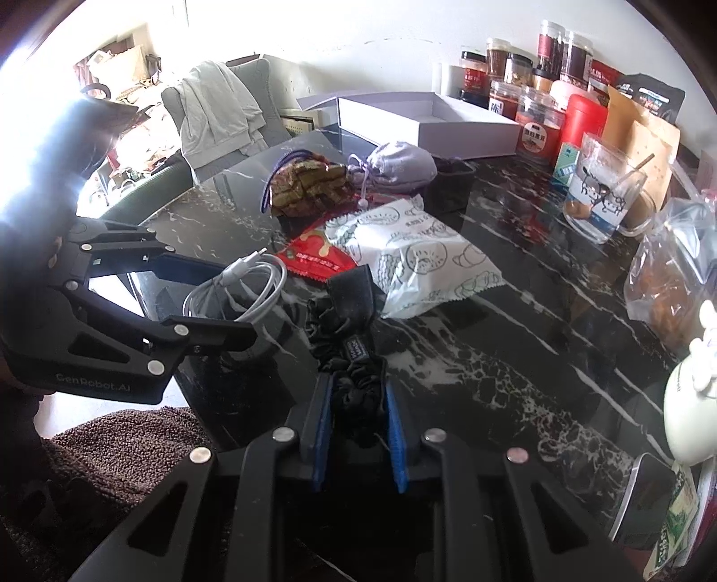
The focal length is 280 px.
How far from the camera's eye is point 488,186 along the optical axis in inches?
11.23

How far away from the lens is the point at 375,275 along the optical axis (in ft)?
0.524

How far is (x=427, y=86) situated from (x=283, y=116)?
2.380 feet

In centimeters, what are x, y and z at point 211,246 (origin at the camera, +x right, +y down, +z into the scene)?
(-13.9, -6.0, 23.4)

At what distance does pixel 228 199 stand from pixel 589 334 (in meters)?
0.389

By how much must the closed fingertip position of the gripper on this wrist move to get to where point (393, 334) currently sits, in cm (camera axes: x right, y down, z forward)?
(2.2, -2.1, 4.1)

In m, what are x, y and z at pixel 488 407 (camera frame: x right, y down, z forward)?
(0.075, 0.056, 0.138)

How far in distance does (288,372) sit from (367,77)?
3.055ft

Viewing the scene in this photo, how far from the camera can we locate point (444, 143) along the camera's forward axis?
297 mm

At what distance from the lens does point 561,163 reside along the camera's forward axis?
0.273 meters

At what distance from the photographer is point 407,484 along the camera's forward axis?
63 mm

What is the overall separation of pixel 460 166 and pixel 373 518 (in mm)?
285

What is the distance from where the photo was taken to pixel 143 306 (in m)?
0.199

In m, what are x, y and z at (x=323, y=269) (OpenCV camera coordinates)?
(-0.024, -0.028, 0.196)

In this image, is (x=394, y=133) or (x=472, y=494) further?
(x=394, y=133)

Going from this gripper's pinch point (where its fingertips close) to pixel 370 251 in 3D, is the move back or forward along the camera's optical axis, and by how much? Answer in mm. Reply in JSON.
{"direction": "forward", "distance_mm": 34}

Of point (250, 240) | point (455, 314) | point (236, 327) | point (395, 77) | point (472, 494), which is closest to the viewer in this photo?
point (472, 494)

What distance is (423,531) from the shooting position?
10.0cm

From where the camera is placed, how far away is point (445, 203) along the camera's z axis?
23.9 cm

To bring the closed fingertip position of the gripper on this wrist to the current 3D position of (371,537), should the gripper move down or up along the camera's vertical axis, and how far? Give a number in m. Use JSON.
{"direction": "down", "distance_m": 0.076}

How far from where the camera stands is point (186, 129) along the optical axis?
2.151ft

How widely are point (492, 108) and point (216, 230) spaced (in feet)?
1.687

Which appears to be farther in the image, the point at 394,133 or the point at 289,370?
the point at 394,133

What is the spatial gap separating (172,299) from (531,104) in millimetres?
551

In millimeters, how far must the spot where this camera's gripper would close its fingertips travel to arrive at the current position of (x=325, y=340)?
28

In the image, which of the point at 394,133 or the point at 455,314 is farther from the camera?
the point at 394,133

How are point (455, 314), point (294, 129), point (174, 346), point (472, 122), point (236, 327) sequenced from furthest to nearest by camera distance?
1. point (294, 129)
2. point (472, 122)
3. point (455, 314)
4. point (236, 327)
5. point (174, 346)
